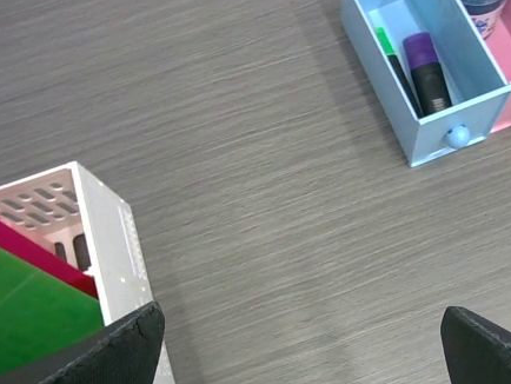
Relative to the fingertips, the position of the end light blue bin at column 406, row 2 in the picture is higher.
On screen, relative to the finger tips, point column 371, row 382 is lower.
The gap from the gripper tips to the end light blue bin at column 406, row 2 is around 40 centimetres.
